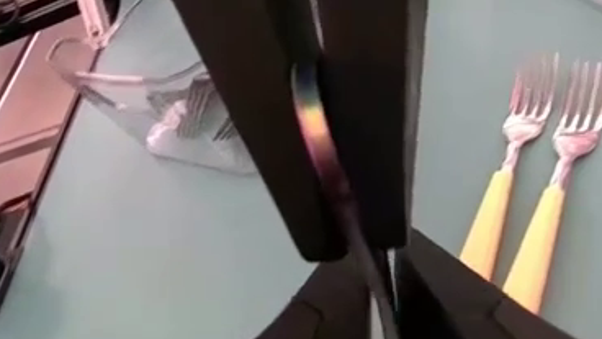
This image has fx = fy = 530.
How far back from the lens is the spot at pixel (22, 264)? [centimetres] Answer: About 43.3 cm.
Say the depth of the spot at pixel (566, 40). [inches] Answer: About 14.0 in.
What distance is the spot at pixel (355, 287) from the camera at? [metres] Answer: About 0.078 m.
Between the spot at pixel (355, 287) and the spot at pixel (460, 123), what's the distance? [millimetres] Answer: About 288 mm.
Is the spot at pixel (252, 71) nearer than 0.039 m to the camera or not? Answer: No.
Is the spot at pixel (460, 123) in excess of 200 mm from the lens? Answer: Yes.
